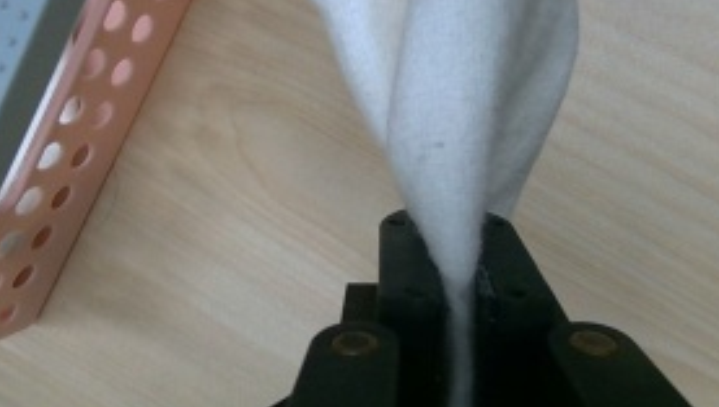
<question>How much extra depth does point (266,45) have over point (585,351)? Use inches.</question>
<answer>5.0</answer>
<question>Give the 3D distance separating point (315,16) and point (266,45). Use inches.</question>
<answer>0.8</answer>
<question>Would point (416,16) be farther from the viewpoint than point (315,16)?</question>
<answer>nope</answer>
